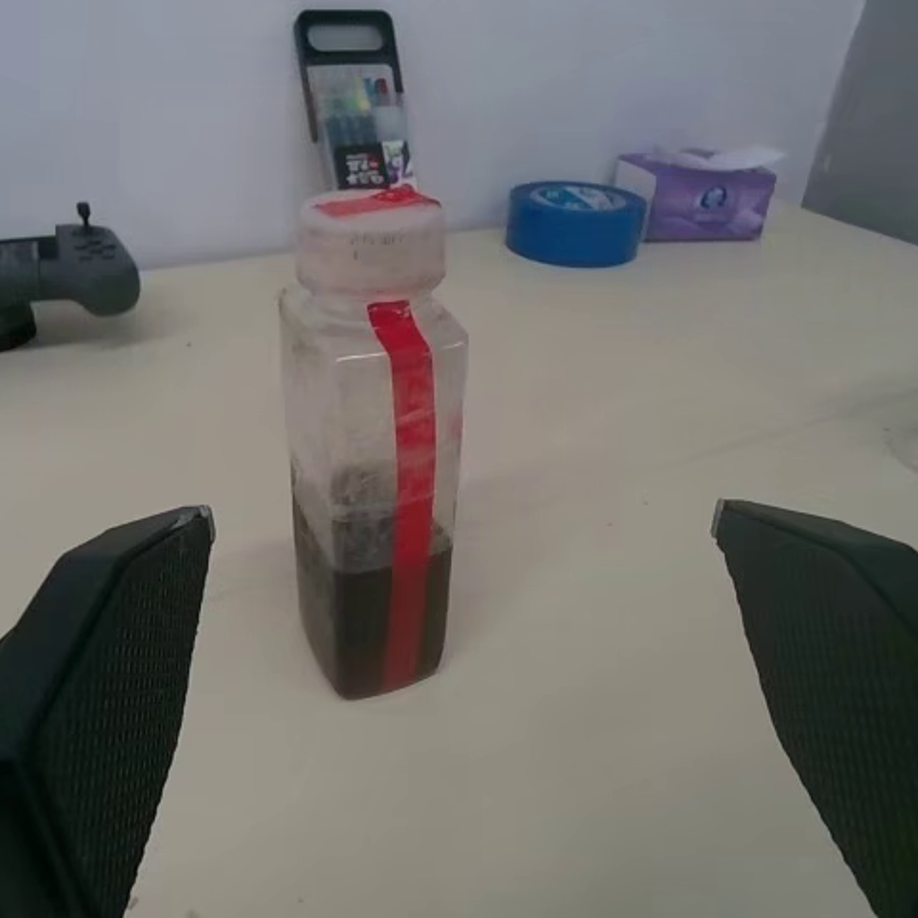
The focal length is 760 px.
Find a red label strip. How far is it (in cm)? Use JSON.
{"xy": [393, 320], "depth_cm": 19.2}
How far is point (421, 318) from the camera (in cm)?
19.3
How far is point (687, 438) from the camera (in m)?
0.404
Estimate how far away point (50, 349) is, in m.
0.476
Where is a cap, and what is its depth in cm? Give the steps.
Location: (366, 243)
Opposite edges: (297, 248), (441, 236)
Span in pixels = √((441 − 297)² + (248 − 236)²) = 144 px
True span ≈ 3.7 cm
Depth = focal length × true span / span in pixels = 760 × 3.7 / 144 = 19.5 cm
